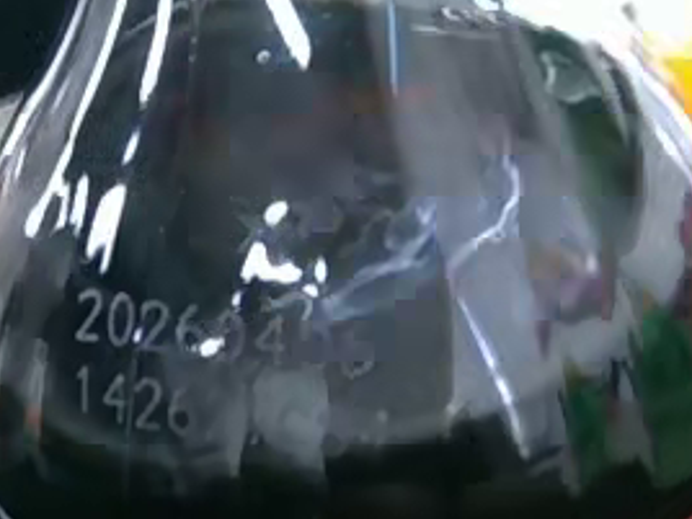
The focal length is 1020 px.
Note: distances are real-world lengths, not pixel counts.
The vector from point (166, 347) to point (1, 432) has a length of 1.4 centimeters.
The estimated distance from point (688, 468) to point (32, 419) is 4.1 centimeters.
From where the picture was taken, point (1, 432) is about 6.4 centimeters away.
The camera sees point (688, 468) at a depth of 6.4 centimeters.
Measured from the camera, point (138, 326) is 6.1 centimeters away.
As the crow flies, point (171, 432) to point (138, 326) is 0.7 centimeters.
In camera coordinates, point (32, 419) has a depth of 6.2 centimeters.
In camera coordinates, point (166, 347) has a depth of 6.0 centimeters.
